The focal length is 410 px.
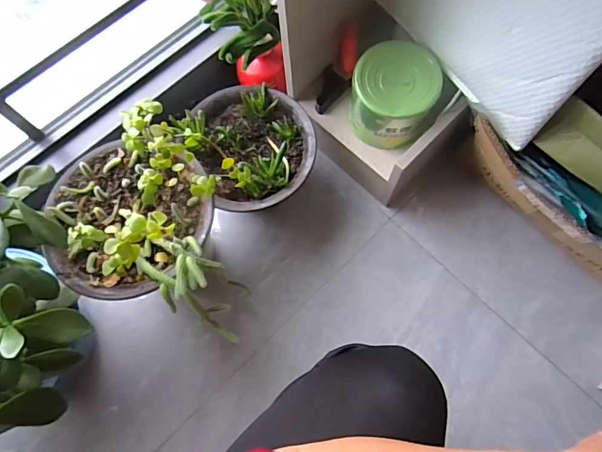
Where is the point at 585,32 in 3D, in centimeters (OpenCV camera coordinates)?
(27.5, -18.7, 39.7)

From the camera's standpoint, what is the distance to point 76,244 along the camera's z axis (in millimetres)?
509

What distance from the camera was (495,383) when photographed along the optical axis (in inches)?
27.12

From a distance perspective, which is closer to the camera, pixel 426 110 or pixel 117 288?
pixel 117 288

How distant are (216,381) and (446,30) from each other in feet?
2.129

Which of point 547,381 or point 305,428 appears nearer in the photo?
point 305,428

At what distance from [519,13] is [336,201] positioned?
0.422 metres

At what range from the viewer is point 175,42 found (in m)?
0.723

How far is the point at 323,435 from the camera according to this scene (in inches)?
14.77

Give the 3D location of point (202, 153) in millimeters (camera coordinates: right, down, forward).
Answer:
(-158, -116, 661)

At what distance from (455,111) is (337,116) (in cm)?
19.5

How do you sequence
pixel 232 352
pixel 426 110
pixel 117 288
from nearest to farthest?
pixel 117 288 → pixel 426 110 → pixel 232 352

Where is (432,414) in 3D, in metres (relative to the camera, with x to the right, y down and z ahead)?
(0.127, 0.182, 0.406)

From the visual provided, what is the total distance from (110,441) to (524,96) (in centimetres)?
82.5

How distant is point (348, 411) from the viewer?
14.86 inches

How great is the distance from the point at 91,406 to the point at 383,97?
2.301 feet

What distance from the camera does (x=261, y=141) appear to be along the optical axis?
69.8 centimetres

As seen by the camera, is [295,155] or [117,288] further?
[295,155]

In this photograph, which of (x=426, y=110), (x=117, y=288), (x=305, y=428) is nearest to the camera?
(x=305, y=428)

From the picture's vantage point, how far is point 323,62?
71.4cm

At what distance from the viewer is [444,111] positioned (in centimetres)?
64.1

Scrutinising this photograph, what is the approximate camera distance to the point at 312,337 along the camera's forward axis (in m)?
0.714

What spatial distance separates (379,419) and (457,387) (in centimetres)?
37.0
